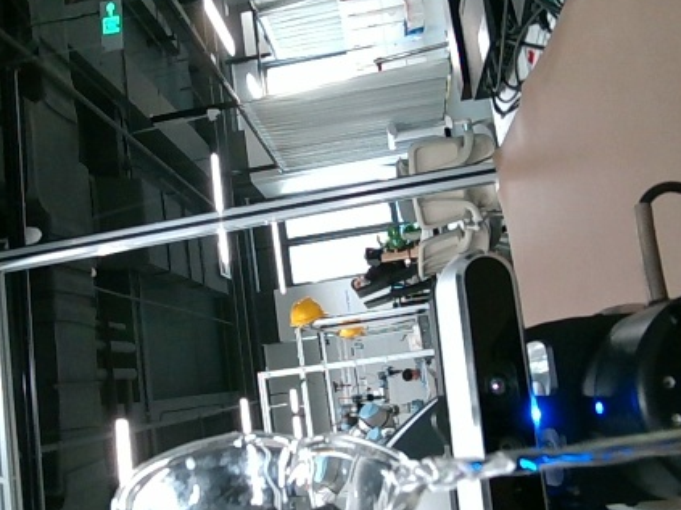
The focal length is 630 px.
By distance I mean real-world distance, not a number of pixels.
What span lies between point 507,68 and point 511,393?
915 mm

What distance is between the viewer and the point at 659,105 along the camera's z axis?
1.763 feet

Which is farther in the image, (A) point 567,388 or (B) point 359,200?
(B) point 359,200

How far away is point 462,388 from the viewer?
0.689ft

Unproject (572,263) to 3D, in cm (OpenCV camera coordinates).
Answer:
(31.5, 1.2, 84.6)

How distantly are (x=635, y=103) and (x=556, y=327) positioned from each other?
0.420 m

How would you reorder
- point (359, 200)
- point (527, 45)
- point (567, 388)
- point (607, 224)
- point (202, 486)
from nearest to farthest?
point (202, 486)
point (567, 388)
point (607, 224)
point (527, 45)
point (359, 200)

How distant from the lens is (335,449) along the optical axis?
13.4 cm

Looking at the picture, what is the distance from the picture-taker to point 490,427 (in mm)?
205

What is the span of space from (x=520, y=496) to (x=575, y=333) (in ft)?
0.244

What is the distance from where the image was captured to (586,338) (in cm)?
24.5

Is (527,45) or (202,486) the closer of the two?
(202,486)

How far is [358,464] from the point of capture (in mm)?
131

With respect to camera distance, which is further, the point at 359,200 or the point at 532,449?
the point at 359,200

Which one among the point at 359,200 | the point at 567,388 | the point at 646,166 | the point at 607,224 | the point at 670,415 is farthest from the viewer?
the point at 359,200

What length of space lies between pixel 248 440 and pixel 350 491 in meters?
0.025

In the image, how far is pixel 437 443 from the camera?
0.259 meters

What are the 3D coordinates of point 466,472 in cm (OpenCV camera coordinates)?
(3.4, 5.8, 16.4)

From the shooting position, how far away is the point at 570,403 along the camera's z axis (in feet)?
0.777

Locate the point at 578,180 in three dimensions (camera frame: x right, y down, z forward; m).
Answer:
(0.297, -0.092, 0.781)

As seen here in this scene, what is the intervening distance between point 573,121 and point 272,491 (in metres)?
0.733

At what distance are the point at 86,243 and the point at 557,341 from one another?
4.249 feet

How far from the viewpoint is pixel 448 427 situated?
0.739 ft
